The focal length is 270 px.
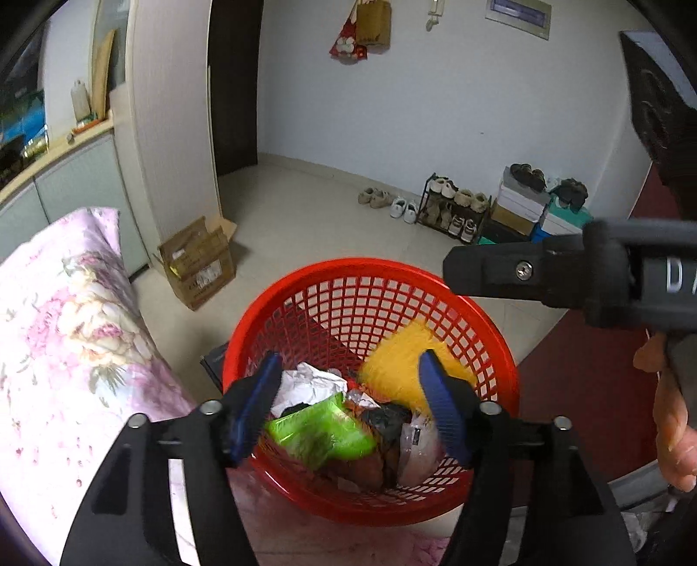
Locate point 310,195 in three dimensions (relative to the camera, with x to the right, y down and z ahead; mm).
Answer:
(-257, -631, 1719)

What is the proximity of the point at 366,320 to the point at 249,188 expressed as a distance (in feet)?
5.91

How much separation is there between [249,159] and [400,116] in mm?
1348

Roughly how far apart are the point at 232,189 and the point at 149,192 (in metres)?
1.09

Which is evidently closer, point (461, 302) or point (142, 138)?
point (461, 302)

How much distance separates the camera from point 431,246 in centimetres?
143.3

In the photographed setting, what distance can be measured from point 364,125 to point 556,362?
1736mm

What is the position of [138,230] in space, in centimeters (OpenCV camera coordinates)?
(-95.9, -27.0, 92.9)

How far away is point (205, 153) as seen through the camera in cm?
83.5

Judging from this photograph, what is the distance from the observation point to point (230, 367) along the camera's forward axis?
144mm

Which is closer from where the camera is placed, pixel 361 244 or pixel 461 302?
pixel 461 302

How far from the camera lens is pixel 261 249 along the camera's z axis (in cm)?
126.8

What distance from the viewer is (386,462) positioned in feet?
0.52

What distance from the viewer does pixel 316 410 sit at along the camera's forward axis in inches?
6.58

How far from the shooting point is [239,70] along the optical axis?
140.9cm

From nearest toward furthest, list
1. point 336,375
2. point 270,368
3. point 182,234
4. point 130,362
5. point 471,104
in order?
point 270,368 → point 130,362 → point 336,375 → point 182,234 → point 471,104

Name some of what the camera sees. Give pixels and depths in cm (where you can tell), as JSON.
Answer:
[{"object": "cardboard box", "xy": [198, 261], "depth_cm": 88.6}, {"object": "floral pillow", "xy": [65, 327]}, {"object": "green wrapper", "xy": [322, 430], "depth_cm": 15.6}, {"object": "blurred yellow foam net", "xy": [401, 361]}, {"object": "red mesh basket", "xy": [370, 267]}, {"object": "shoe rack", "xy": [458, 209], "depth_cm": 142.1}]

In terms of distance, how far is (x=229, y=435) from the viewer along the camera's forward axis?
65 millimetres
